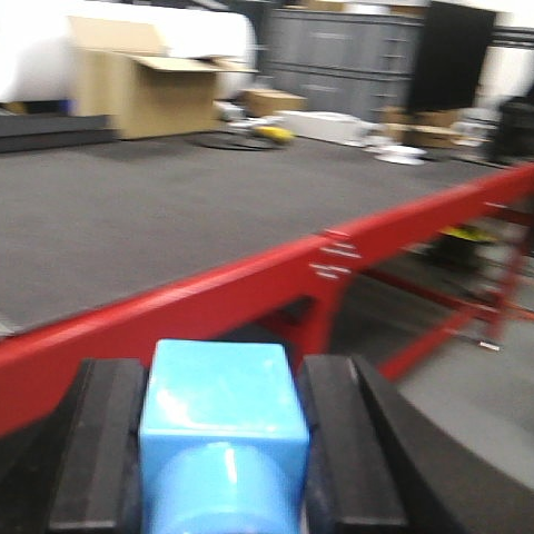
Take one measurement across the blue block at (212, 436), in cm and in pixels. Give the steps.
Real span ≈ 2.9 cm
Edges: (139, 436), (308, 436)
Span in pixels = 308 - 139 = 169 px
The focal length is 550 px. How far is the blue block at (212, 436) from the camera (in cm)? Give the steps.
Depth = focal length * real span / span in pixels = 550 * 2.9 / 169 = 9.4 cm
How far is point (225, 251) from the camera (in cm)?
94.6
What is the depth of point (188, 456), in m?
0.094
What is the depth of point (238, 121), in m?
2.094
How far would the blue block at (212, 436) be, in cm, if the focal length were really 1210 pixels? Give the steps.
Depth = focal length * real span / span in pixels = 1210 * 2.9 / 169 = 20.8 cm
